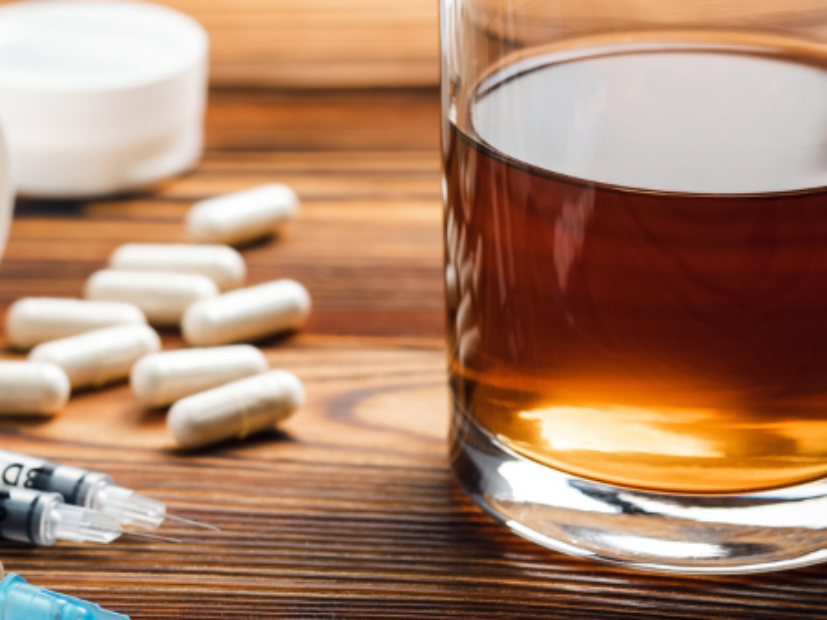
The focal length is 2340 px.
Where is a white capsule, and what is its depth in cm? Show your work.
Location: (64, 318)
Edge pixels: (6, 325), (141, 312)
Apparent span = sqrt((141 - 6)^2 + (325 - 312)^2) = 136 px
True span ≈ 2.3 cm
Depth = focal length * true span / apparent span = 2340 * 2.3 / 136 = 39.6 cm
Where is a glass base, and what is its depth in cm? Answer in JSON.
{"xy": [694, 515], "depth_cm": 31.1}
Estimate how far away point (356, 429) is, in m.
0.372
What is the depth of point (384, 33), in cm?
53.9
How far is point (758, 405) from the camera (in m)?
0.304
